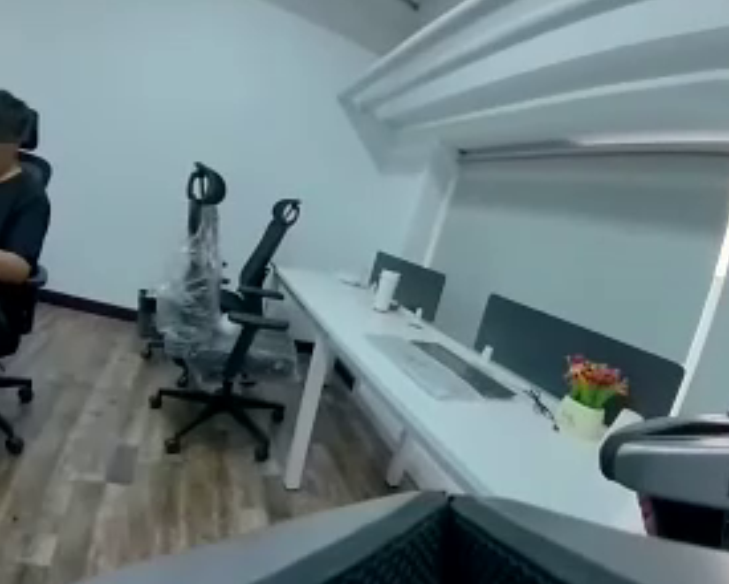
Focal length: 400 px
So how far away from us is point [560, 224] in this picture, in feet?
5.3 feet

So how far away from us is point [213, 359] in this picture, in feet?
5.3 feet

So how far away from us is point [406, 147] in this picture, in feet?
9.3 feet

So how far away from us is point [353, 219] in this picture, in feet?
10.3 feet

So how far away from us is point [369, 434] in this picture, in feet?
7.4 feet

